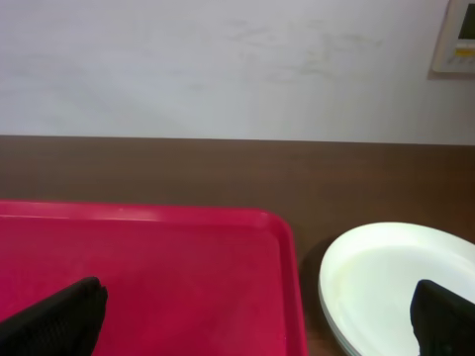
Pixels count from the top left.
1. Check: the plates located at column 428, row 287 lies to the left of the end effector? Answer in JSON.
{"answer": false}
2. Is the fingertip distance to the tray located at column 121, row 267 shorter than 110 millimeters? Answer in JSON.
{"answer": false}
